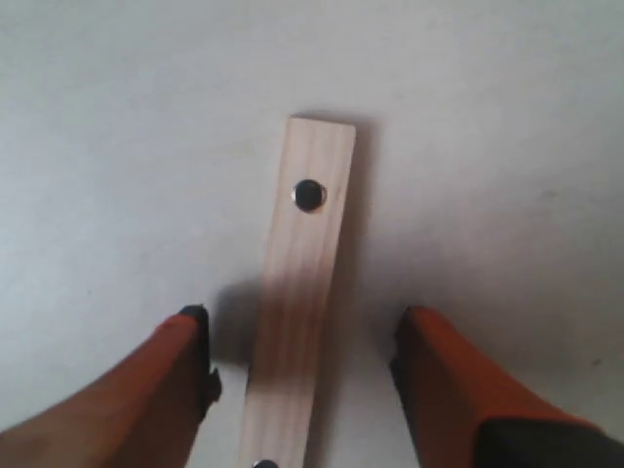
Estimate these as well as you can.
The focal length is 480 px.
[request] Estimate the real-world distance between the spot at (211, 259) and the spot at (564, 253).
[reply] About 8.9 centimeters apart.
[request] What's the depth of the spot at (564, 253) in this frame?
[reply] Its depth is about 12.1 centimeters.
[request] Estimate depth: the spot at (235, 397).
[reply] Its depth is about 13.2 centimeters.
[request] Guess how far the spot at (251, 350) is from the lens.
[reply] Depth: 13.0 centimeters.
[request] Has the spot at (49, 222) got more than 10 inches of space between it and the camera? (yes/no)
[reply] no
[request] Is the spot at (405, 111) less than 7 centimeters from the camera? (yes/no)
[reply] no
